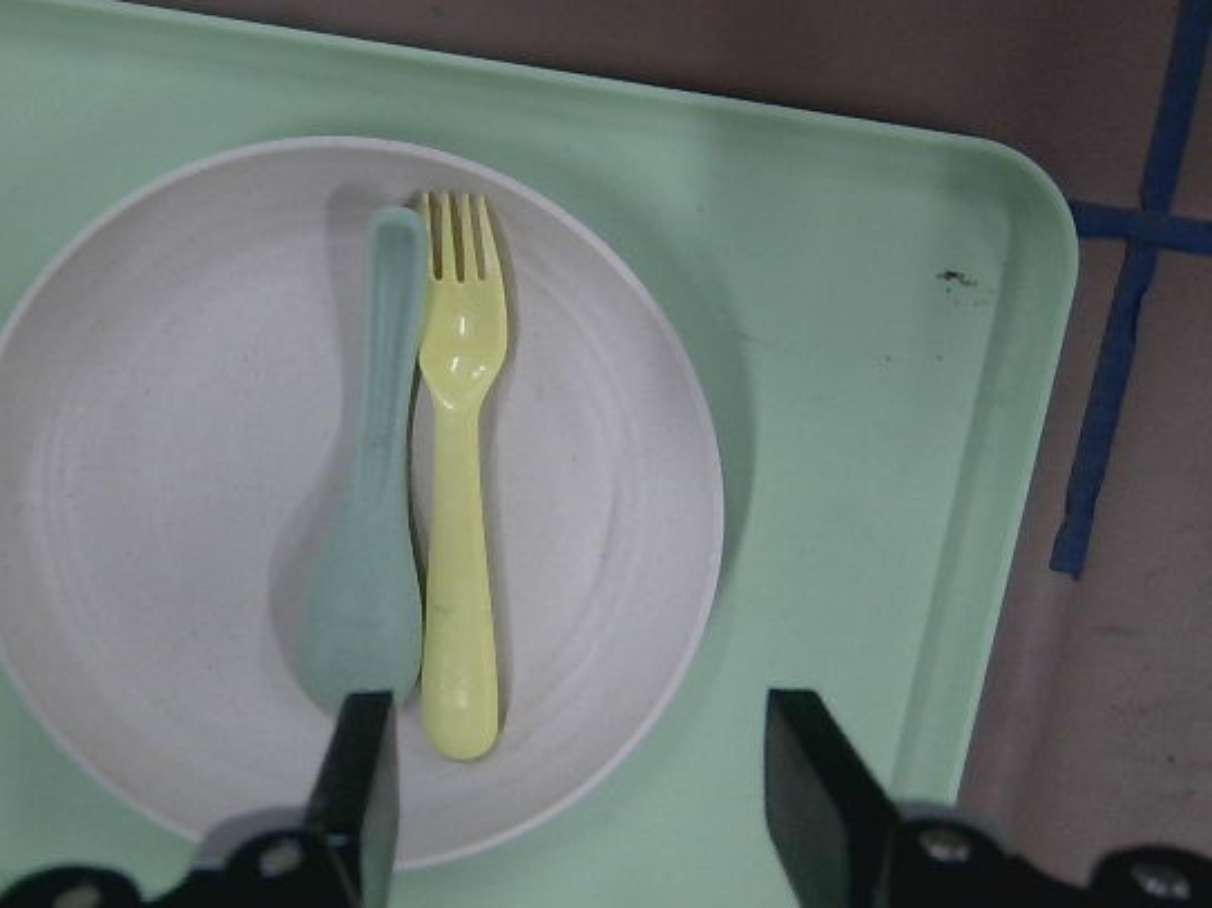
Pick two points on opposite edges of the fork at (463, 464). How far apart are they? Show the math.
Physical span ≈ 16.2 cm
Edges: (463, 195), (463, 757)
Span in the image = 757 - 195 = 562 px
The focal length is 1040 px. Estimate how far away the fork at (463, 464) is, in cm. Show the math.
Distance = focal length × physical span / span in the image = 1040 × 16.2 / 562 = 30.0 cm
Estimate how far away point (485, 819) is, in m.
0.307
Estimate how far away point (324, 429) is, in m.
0.295
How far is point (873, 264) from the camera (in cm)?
29.6
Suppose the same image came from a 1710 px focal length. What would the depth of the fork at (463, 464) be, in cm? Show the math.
Distance = focal length × physical span / span in the image = 1710 × 16.2 / 562 = 49.3 cm
